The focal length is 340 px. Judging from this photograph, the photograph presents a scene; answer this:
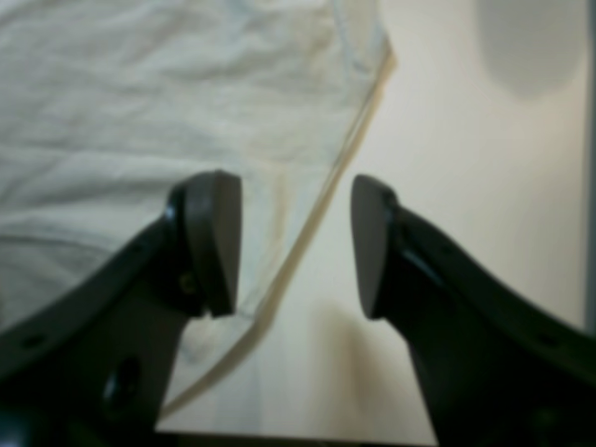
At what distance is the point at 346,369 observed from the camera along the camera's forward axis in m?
0.193

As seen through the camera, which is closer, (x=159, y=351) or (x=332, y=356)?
(x=159, y=351)

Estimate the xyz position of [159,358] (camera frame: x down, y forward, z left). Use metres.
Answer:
(0.032, 0.080, 0.033)

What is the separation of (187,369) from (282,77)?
176 millimetres

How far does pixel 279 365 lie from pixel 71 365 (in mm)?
150

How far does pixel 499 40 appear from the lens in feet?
0.725

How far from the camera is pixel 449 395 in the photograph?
71 millimetres

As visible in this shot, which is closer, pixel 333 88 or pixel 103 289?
pixel 103 289

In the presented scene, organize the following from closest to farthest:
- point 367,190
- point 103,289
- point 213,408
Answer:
point 103,289 → point 367,190 → point 213,408

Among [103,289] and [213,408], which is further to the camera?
[213,408]

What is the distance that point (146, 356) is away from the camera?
7.5cm

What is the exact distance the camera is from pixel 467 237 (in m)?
0.206

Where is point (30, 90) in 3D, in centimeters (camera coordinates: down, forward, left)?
(-7.5, 18.9, 15.1)

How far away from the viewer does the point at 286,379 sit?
19.0 cm

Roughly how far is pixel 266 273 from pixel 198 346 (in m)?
0.054

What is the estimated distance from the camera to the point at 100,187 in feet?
0.620

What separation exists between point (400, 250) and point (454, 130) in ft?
0.535

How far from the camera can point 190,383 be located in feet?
0.605

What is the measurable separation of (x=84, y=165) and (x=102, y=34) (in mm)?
78

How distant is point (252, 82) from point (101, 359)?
7.01 inches

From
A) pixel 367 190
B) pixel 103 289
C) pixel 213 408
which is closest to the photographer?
pixel 103 289

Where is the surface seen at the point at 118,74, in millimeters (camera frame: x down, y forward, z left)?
(-86, 195, 104)

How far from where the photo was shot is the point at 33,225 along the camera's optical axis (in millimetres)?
184
